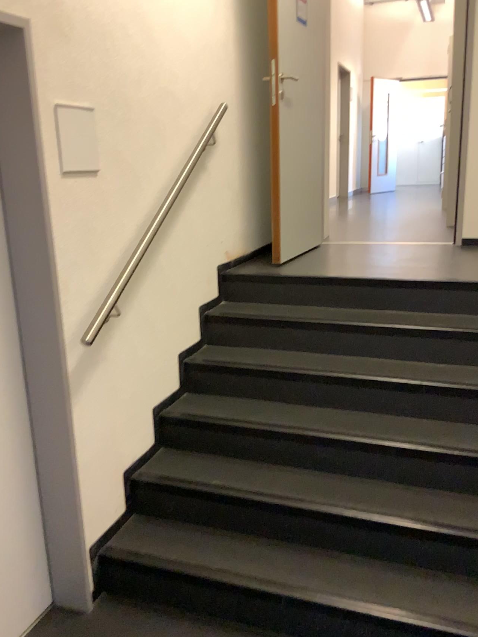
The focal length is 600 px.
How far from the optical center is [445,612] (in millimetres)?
1954

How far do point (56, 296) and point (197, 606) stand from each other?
1.22 meters

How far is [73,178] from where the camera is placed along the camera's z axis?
2046 mm

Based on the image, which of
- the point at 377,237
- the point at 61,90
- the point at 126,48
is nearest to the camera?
the point at 61,90

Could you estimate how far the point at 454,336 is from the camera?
9.11ft

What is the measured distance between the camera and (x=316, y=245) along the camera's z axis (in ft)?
12.2

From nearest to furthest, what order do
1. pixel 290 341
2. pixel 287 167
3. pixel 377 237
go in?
pixel 290 341 < pixel 287 167 < pixel 377 237

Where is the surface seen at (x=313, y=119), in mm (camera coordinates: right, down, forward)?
(437, -1178, 3531)

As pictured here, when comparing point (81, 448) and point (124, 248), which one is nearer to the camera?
point (81, 448)

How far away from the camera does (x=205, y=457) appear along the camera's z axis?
8.60 ft

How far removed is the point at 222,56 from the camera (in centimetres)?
325

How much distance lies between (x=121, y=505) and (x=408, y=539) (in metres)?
1.14

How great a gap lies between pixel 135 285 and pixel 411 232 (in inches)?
98.9

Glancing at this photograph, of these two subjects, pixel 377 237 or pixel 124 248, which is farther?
pixel 377 237

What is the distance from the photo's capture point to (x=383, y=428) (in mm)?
2454

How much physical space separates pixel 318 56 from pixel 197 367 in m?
2.00

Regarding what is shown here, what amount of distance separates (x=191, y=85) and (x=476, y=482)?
2.15 meters

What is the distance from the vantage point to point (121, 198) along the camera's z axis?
234cm

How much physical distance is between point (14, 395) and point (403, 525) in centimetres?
142

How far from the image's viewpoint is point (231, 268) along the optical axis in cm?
348

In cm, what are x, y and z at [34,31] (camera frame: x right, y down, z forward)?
(-62, -87, 181)

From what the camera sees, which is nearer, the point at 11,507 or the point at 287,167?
the point at 11,507

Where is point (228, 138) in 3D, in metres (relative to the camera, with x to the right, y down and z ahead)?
(-0.06, -1.02, 3.40)
